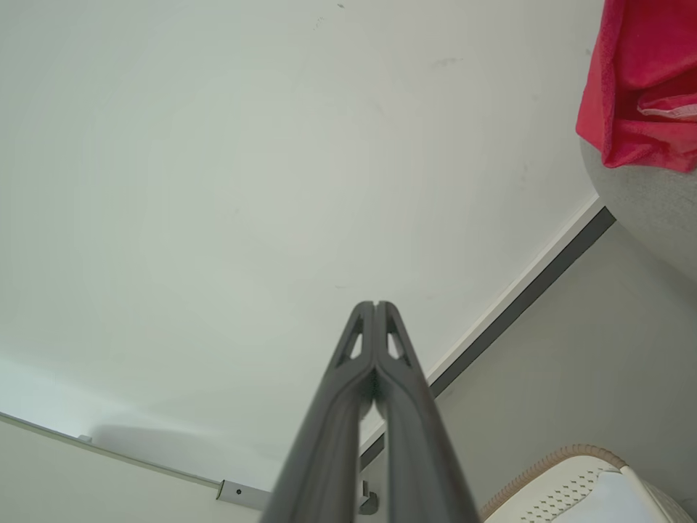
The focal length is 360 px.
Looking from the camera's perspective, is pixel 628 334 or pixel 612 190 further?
pixel 628 334

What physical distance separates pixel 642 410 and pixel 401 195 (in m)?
0.492

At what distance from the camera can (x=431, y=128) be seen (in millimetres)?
577

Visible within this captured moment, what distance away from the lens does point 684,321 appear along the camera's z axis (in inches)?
17.43

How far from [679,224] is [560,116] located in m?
0.392

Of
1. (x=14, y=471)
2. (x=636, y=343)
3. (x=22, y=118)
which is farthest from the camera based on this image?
(x=14, y=471)

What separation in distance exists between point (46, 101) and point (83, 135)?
0.216ft

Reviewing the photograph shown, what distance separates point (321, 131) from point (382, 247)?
22.9cm

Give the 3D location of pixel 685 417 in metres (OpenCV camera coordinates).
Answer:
(0.425, 0.195, 0.385)

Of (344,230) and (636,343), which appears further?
(344,230)

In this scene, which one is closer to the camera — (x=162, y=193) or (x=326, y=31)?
(x=326, y=31)

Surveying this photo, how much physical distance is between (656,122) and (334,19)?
1.457ft

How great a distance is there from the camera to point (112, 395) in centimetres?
92.2

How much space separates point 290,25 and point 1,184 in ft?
1.893

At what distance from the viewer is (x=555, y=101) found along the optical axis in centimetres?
54.5

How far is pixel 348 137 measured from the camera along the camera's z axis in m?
0.594

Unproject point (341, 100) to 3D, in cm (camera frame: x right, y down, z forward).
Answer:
(-0.9, -24.6, 56.8)

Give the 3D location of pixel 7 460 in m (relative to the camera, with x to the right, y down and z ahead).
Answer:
(-0.704, 0.409, 0.723)

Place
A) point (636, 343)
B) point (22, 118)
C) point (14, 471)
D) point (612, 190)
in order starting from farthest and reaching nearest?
point (14, 471)
point (22, 118)
point (636, 343)
point (612, 190)

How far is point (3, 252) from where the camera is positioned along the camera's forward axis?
28.54 inches

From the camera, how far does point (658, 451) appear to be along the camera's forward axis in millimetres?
394

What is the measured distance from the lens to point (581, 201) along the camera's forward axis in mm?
619

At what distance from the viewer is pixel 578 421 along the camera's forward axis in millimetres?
514
